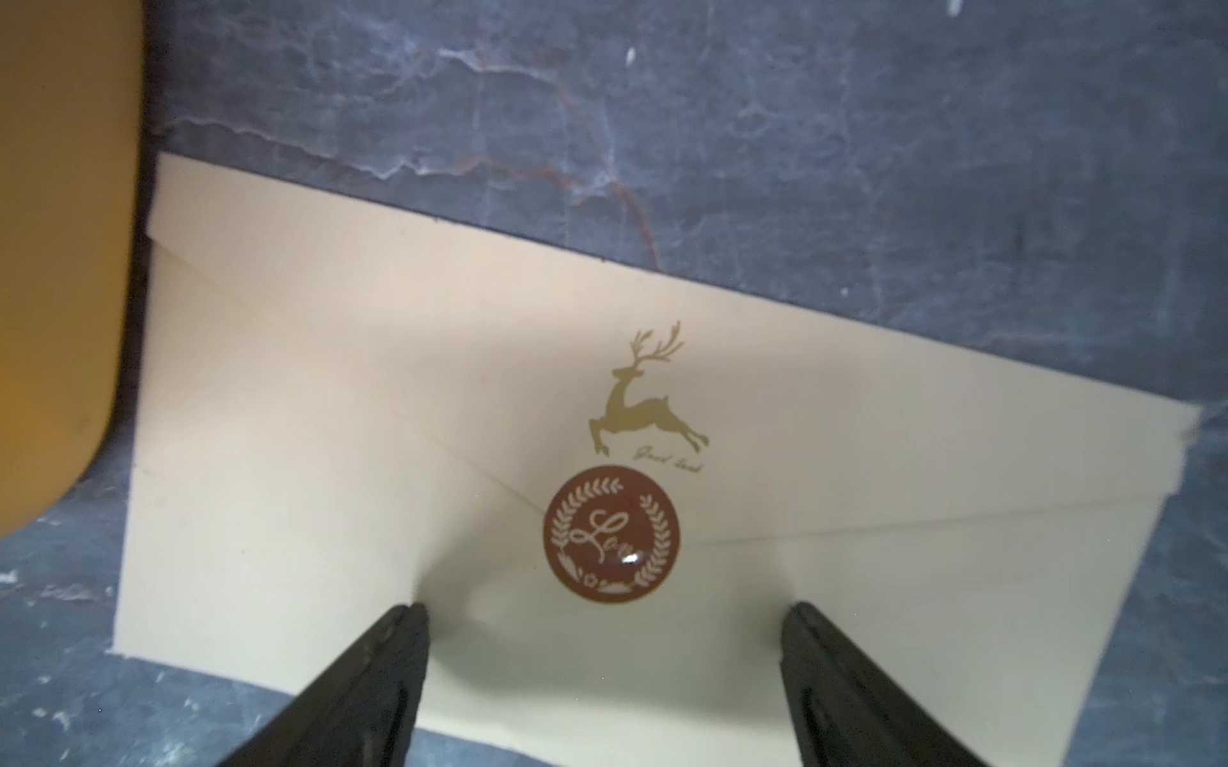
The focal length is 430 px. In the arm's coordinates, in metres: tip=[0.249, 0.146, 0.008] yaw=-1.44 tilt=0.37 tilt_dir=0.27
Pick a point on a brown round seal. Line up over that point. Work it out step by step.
Brown round seal: at (611, 535)
Where the gripper would land: (605, 616)
Gap right in the picture ≈ 0.001 m
Gap up in the picture ≈ 0.018 m
Picture right, in the arm's axes = (cos(yaw), sin(yaw)) = (cos(-1.44), sin(-1.44)) = (0.130, -0.991)
Picture up, in the arm's axes = (-sin(yaw), cos(yaw)) = (0.991, 0.130)
Move = gap right × picture right + gap up × picture up = 0.001 × (0.130, -0.991) + 0.018 × (0.991, 0.130) = (0.018, 0.001) m
Target = tip + move = (0.249, 0.146) + (0.018, 0.001) = (0.267, 0.147) m
Distance to move = √(0.018² + 0.001²) = 0.018 m
Already lined up (within 0.02 m)? 0.018 < 0.02, so yes
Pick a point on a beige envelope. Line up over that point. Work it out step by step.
Beige envelope: at (332, 432)
Where the gripper would land: (605, 616)
Gap right in the picture ≈ -0.061 m
Gap up in the picture ≈ 0.039 m
Picture right, in the arm's axes = (cos(yaw), sin(yaw)) = (cos(-1.44), sin(-1.44)) = (0.130, -0.991)
Picture up, in the arm's axes = (-sin(yaw), cos(yaw)) = (0.991, 0.130)
Move = gap right × picture right + gap up × picture up = -0.061 × (0.130, -0.991) + 0.039 × (0.991, 0.130) = (0.031, 0.066) m
Target = tip + move = (0.249, 0.146) + (0.031, 0.066) = (0.280, 0.212) m
Distance to move = √(0.031² + 0.066²) = 0.073 m
Already lined up (within 0.02 m)? 0.073 ≥ 0.02, so no
